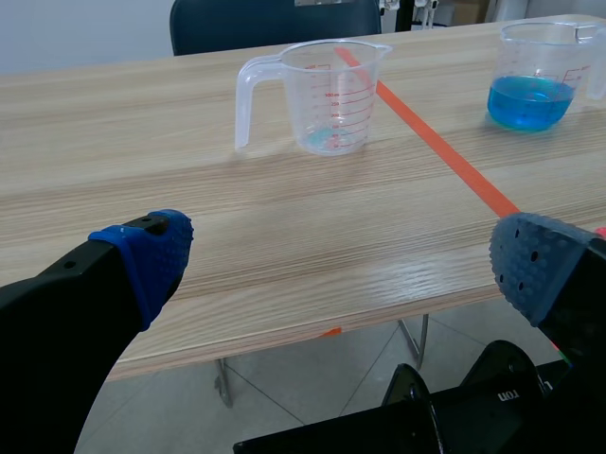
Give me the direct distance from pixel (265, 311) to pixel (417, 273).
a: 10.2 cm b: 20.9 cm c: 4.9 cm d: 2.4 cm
a: 10.2 cm
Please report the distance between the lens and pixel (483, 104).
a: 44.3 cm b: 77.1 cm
a: 44.3 cm
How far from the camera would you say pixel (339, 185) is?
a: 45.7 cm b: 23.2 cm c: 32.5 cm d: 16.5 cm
c: 32.5 cm
